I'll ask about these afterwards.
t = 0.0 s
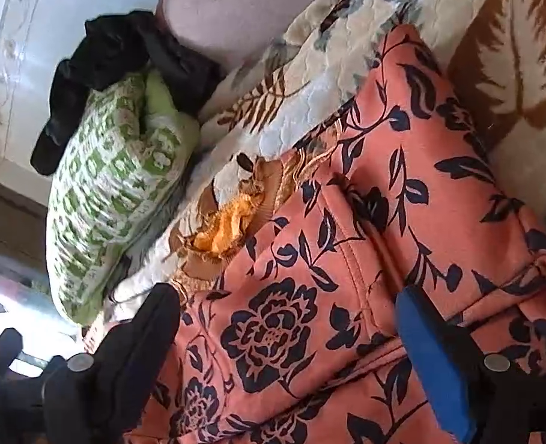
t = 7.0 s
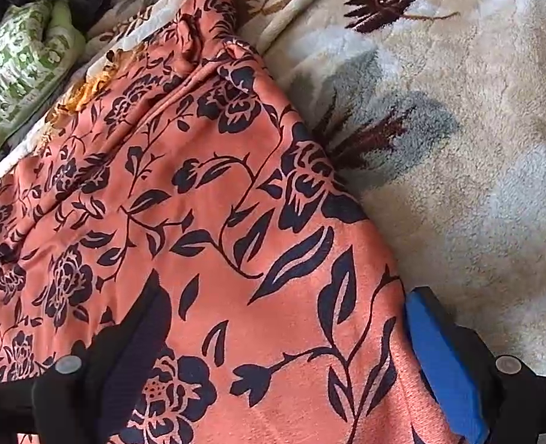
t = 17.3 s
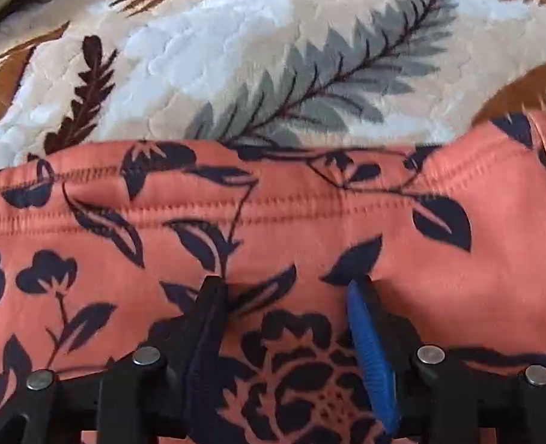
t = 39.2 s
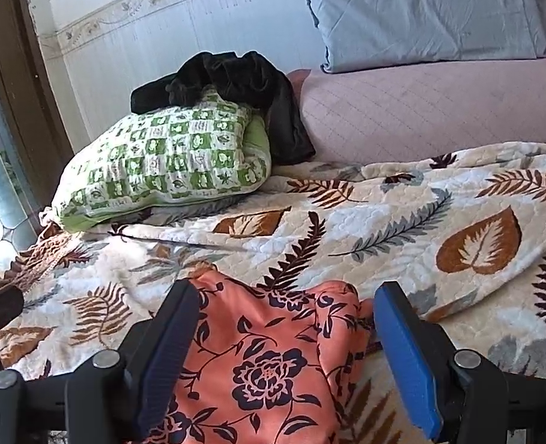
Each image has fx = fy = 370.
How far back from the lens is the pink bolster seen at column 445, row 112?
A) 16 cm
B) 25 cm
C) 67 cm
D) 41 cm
C)
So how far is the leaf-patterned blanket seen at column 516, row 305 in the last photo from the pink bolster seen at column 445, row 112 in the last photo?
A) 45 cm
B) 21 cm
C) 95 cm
A)
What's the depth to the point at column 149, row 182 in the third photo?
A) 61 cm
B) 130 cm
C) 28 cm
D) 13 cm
D)
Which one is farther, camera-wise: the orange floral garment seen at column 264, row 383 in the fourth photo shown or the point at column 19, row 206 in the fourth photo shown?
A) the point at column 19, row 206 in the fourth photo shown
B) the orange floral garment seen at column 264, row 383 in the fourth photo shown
A)
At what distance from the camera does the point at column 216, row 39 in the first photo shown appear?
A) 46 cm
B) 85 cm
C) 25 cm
A)
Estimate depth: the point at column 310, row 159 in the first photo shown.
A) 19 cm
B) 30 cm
B)
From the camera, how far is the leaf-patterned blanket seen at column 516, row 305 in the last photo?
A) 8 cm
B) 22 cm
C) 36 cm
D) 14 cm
C)
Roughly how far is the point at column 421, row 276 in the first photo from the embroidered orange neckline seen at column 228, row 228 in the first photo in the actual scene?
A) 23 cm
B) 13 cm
A)
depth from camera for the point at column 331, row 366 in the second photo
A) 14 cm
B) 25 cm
A)
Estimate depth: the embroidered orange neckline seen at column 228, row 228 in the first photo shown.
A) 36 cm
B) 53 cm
A)
